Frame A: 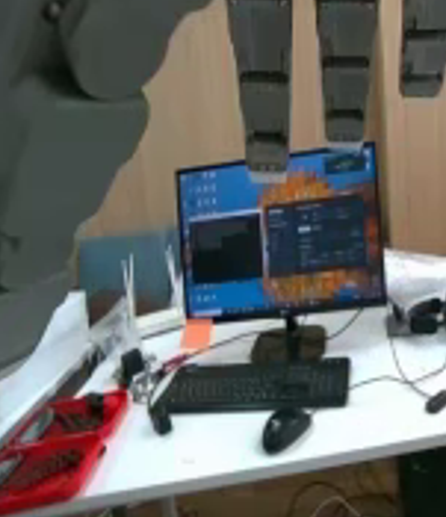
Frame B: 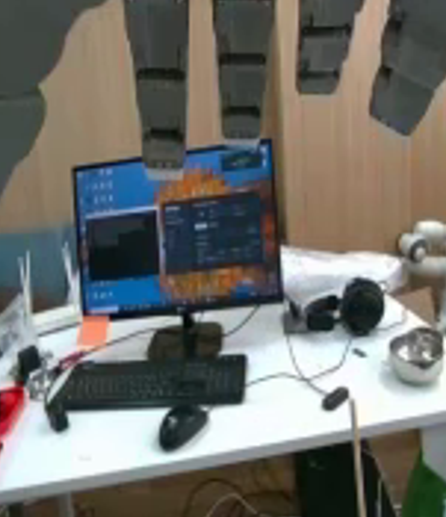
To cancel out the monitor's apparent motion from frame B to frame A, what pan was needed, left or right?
Right
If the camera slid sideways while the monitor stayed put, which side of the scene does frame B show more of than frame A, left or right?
Right
